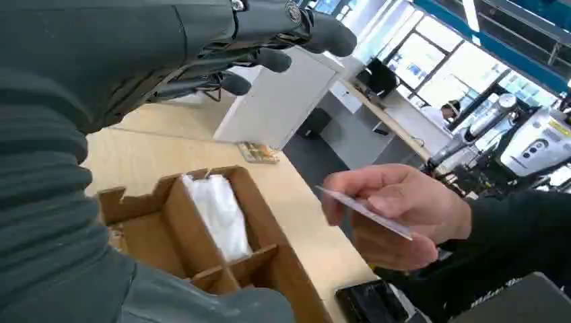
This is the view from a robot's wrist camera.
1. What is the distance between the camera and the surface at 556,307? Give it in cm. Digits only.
27.0
